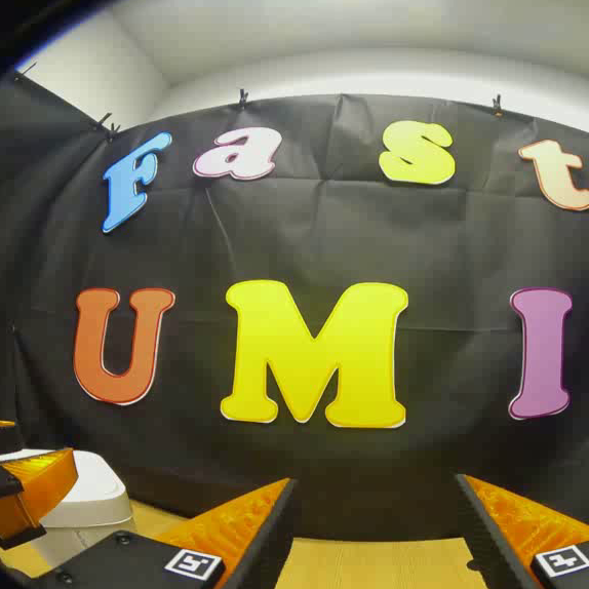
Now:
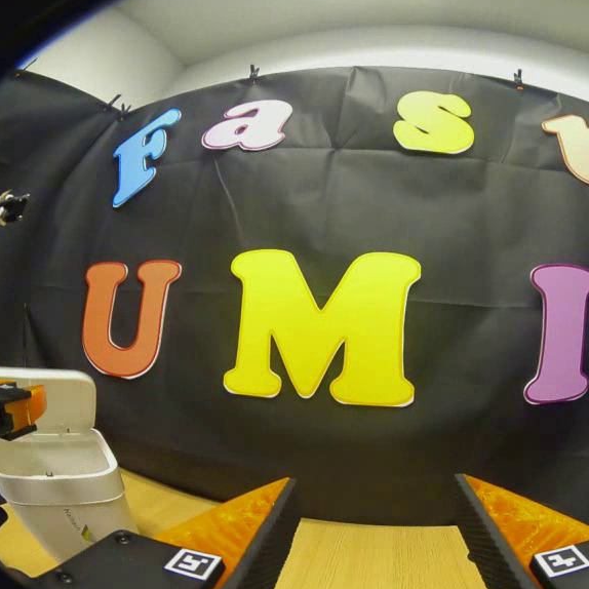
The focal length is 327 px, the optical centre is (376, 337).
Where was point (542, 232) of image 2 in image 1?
[520, 257]
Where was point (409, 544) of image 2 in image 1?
[408, 558]
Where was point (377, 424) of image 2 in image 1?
[370, 444]
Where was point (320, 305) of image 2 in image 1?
[313, 333]
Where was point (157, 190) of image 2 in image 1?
[148, 216]
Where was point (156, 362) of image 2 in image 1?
[151, 389]
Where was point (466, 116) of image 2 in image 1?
[447, 145]
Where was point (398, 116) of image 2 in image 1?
[383, 147]
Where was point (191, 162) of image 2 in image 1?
[182, 189]
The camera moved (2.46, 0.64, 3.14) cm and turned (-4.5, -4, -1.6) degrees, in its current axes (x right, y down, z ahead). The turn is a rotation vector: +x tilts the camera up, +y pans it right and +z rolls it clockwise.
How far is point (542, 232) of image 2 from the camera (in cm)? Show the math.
In image 1: (520, 257)
Lens distortion: too large to triangulate
Estimated depth ≈ 55.8 cm
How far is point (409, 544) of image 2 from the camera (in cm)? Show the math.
In image 1: (408, 558)
Lens distortion: too large to triangulate
Estimated depth ≈ 55.1 cm
